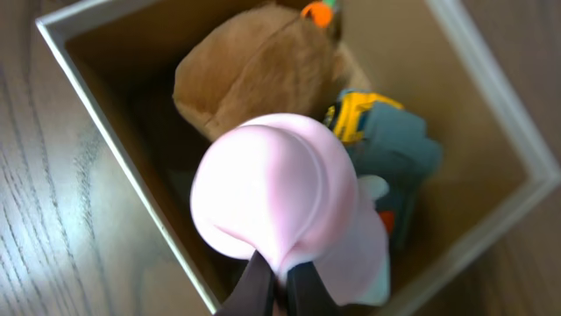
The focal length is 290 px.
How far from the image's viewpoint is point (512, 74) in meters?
0.287

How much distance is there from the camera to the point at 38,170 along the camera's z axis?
0.193m

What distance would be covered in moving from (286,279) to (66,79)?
0.724ft

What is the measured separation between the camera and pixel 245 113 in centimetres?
16.4

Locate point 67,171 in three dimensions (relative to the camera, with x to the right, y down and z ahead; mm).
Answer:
(-147, 10, 197)

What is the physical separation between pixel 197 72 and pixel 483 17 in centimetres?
29.9

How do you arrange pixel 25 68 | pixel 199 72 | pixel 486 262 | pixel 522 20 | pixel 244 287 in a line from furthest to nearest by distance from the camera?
pixel 522 20
pixel 486 262
pixel 25 68
pixel 199 72
pixel 244 287

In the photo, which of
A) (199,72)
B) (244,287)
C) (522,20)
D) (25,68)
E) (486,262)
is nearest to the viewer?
(244,287)

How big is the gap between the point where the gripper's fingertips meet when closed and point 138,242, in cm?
14.8

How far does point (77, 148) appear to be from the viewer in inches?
7.86

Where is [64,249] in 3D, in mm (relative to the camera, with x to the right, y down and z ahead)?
(-145, 63, 192)

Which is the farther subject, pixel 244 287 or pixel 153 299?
pixel 153 299

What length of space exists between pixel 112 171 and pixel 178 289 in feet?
0.318

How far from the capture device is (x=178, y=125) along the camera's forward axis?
215 mm

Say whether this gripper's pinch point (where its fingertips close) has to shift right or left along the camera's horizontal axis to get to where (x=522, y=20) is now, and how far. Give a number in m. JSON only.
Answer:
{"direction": "right", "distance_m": 0.258}

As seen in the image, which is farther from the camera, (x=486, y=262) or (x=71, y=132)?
(x=486, y=262)

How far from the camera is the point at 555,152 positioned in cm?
28.8

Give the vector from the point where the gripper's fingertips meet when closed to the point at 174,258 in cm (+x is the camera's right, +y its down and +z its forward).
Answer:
(-7.5, 3.9, 11.1)

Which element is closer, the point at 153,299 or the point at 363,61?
the point at 153,299

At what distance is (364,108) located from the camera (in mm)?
184

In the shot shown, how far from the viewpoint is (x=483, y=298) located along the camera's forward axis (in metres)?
0.254

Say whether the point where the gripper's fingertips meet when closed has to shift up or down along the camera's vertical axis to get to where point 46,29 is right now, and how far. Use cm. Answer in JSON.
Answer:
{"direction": "up", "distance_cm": 9.5}

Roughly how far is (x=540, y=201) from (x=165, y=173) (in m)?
0.350

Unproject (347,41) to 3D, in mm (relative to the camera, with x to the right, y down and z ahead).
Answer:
(61, -101, 250)

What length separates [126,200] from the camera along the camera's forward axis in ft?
0.666

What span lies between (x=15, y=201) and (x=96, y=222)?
0.053 metres

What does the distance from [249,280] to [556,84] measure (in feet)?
1.289
